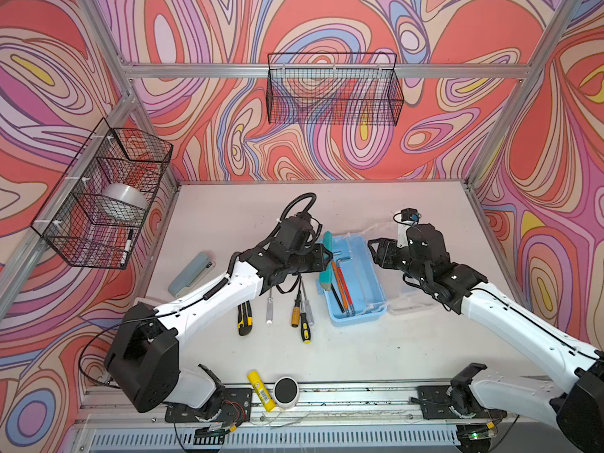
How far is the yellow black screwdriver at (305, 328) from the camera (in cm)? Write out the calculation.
True size ≈ 8.2 cm
Endpoints: (305, 313), (305, 344)
Size in the image = 344 - 313 = 31 px
Focal length ≈ 310 px
Distance from the camera = focal length · true size / size in the image = 310 · 8.2 / 31 = 82.0 cm
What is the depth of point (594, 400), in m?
0.386
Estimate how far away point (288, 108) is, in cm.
104.7
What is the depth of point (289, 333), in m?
0.851
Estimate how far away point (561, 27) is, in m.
0.823
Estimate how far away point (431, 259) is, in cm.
60.2
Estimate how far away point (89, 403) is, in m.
0.756
